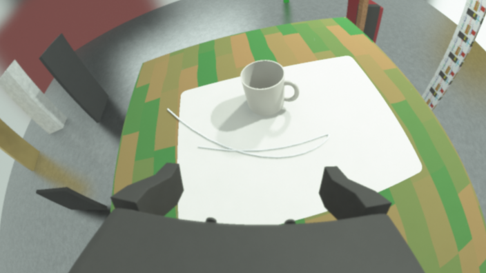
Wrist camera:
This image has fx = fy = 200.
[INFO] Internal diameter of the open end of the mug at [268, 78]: 7.4 centimeters
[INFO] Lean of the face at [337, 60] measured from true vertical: 89°
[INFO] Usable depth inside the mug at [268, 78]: 7.0 centimeters
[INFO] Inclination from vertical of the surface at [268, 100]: 2°
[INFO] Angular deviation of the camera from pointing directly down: 33°
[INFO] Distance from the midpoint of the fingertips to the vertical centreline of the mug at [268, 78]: 22.2 centimeters
